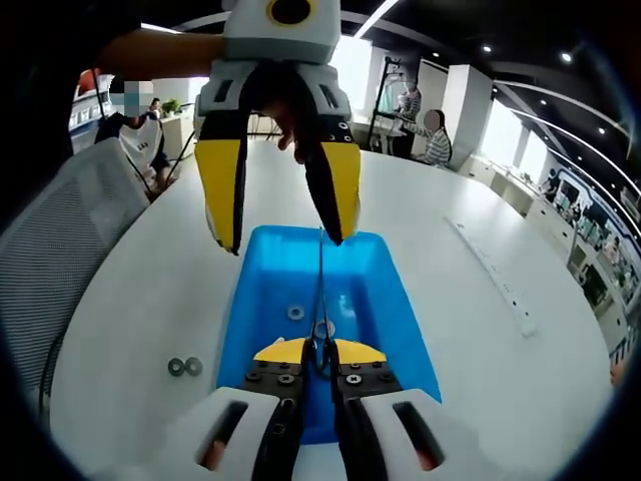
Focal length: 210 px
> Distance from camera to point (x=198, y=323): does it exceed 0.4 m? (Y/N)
N
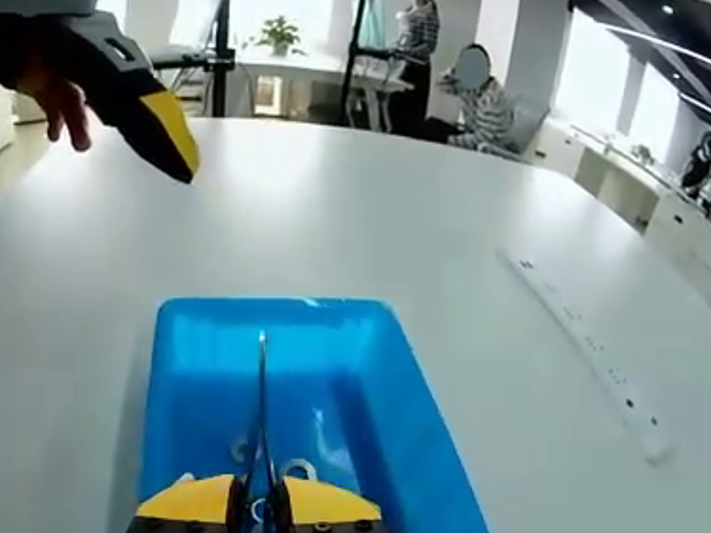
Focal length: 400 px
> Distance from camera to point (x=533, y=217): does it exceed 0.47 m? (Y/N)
Y
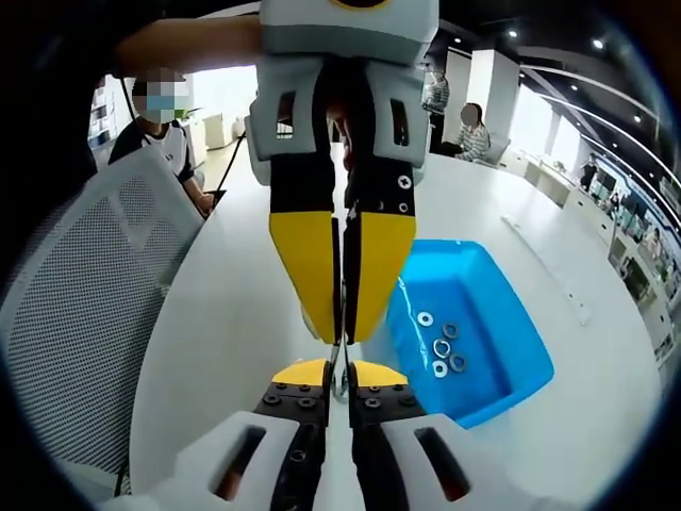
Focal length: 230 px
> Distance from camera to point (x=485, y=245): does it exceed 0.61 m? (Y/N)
N
